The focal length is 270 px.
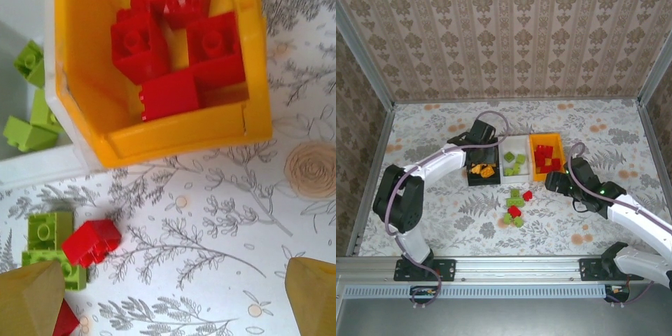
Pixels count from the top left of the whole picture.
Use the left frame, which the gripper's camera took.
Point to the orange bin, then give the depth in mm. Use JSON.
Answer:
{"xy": [177, 136], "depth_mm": 179}

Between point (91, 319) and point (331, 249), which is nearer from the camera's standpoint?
point (331, 249)

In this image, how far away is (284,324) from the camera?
0.17 meters

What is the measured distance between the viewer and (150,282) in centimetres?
21.1

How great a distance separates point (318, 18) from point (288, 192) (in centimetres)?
12.8

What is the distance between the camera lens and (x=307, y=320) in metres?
0.08

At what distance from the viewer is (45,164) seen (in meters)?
0.22

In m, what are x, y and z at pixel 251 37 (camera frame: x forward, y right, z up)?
(0.131, 0.041, 0.064)

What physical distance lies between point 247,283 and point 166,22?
21.7 centimetres

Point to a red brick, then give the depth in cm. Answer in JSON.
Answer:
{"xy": [91, 241], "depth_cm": 19.9}

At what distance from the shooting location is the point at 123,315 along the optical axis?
215mm

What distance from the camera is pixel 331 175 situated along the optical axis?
176mm

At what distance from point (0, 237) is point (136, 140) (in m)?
0.20

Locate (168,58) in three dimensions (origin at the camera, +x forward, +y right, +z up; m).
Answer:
(0.221, 0.000, 0.088)

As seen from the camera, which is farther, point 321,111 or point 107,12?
point 107,12

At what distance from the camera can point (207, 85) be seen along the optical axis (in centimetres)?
20.0

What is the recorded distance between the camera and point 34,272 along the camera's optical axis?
81 mm

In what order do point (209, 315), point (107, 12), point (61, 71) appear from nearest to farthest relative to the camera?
point (61, 71)
point (209, 315)
point (107, 12)

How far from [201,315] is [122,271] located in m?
0.07
